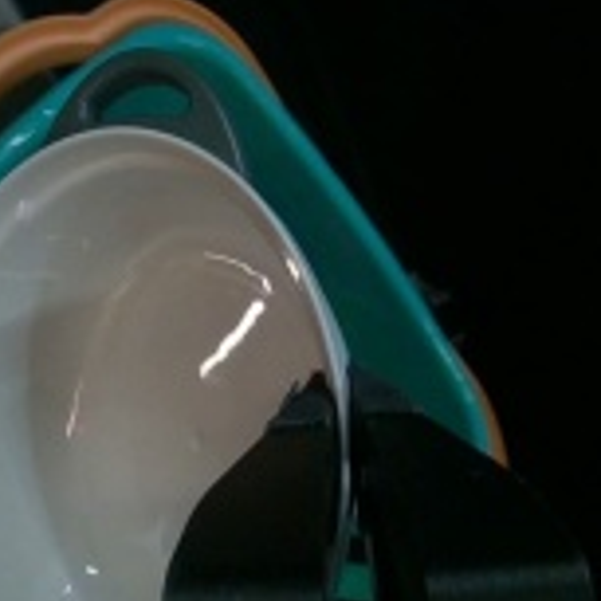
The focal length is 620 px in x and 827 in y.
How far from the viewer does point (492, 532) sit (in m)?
0.078

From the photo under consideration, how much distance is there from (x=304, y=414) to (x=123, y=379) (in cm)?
6.6

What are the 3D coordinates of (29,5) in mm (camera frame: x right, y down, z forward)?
(-167, -136, 380)

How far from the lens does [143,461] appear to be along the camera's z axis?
6.32 inches

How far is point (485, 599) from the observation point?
7.0cm

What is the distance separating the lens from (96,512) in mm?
160

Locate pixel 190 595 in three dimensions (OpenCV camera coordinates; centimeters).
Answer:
(-1.3, 2.6, 7.1)

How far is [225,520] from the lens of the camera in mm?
83

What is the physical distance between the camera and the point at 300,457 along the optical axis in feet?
0.328

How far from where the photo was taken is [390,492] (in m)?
0.089

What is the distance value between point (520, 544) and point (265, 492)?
0.116 ft

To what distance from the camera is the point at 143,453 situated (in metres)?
0.161

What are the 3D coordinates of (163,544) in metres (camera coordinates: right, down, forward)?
(-0.036, 0.047, 0.158)

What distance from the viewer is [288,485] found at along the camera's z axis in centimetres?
9.1
